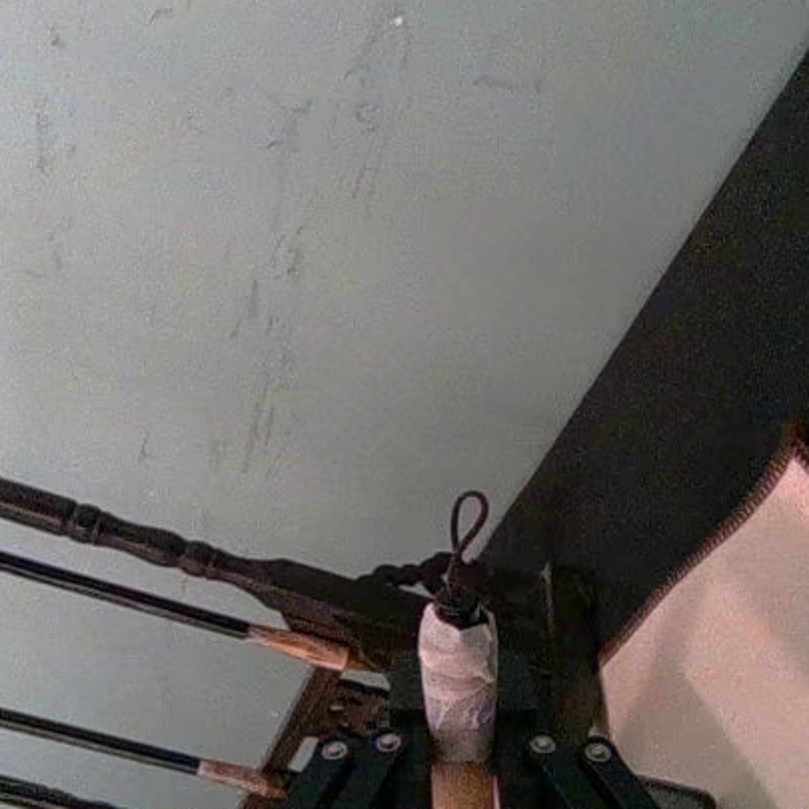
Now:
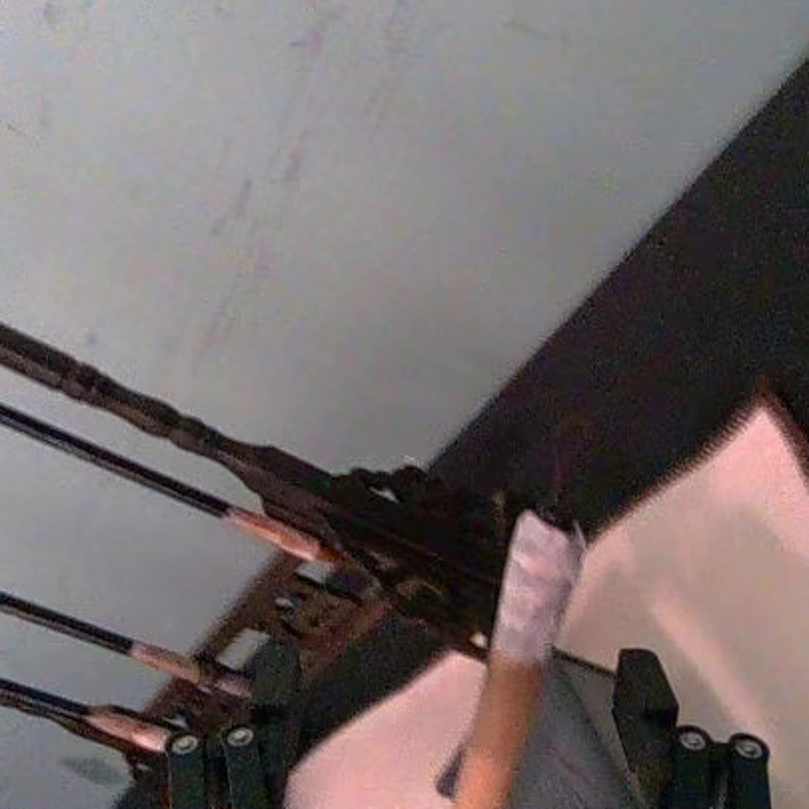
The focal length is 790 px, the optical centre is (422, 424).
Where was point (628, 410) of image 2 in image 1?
[666, 464]
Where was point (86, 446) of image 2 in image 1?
[99, 583]
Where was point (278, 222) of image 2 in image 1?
[291, 315]
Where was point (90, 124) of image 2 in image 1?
[98, 254]
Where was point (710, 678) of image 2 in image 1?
[765, 783]
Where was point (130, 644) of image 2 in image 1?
[197, 762]
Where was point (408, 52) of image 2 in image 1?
[382, 130]
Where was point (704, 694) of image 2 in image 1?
[761, 802]
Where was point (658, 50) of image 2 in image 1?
[640, 77]
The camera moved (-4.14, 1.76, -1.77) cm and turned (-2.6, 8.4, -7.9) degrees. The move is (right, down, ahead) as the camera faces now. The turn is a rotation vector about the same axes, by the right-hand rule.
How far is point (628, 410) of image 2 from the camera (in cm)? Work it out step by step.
Same point in image 1: (666, 464)
Lens distortion: small
With the camera's turn undone = (666, 464) rotated by (2.6, -8.4, 7.9) degrees = (539, 452)
Parallax in x = 539 − 628 = -89 px
Pixels from centre = 539 − 422 = 117 px
Depth = (focal length × move right − pixels from centre × move ahead) / parallax = (790 × (-4.14) − 117 × (-1.77)) / (-89) = (-3270.6 − (-207.09)) / (-89) = -3063.51 / (-89) = 34.4 cm
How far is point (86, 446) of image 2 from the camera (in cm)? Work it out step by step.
Same point in image 1: (99, 583)
Lens distortion: small
With the camera's turn undone = (99, 583) rotated by (2.6, -8.4, 7.9) degrees = (-61, 500)
Parallax in x = -61 − 86 = -147 px
Pixels from centre = -61 − 422 = -483 px
Depth = (focal length × move right − pixels from centre × move ahead) / parallax = (790 × (-4.14) − (-483) × (-1.77)) / (-147) = (-3270.6 − 854.91) / (-147) = -4125.51 / (-147) = 28.1 cm
